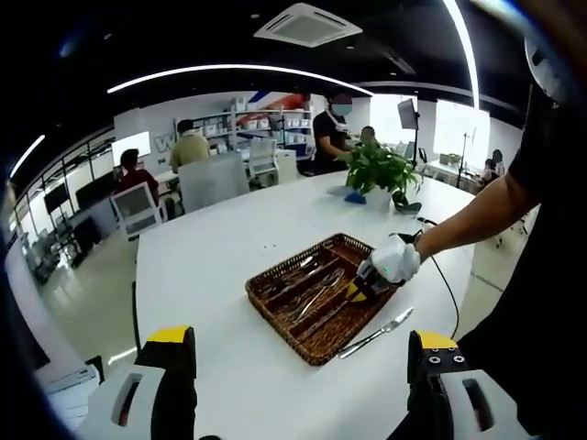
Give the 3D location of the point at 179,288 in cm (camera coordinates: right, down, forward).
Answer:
(-37.4, 15.0, 47.6)

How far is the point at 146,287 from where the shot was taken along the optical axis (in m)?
0.463

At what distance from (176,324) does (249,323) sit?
7.79 inches

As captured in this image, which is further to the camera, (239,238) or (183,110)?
(183,110)

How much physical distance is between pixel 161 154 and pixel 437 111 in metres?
6.894

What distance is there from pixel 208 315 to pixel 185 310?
75mm

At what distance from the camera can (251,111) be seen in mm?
3989

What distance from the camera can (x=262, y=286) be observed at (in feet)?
1.575

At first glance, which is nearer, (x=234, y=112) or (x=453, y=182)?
(x=453, y=182)

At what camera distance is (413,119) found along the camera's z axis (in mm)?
1510

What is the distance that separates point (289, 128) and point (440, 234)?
17.734ft

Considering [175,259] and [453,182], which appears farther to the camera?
[453,182]

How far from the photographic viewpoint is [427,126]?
3598 millimetres

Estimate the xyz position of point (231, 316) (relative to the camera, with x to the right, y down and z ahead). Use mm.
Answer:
(-174, 187, 410)

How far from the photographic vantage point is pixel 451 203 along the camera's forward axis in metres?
1.019

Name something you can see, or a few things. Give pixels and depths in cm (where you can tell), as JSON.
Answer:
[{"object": "black cable", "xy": [442, 275]}, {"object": "brown wicker tray", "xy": [274, 280], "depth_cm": 50.3}, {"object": "white table", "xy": [210, 256], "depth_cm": 61.1}, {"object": "potted plant", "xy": [381, 170], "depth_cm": 74.5}]

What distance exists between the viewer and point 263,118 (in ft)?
14.062

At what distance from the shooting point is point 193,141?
1.691m
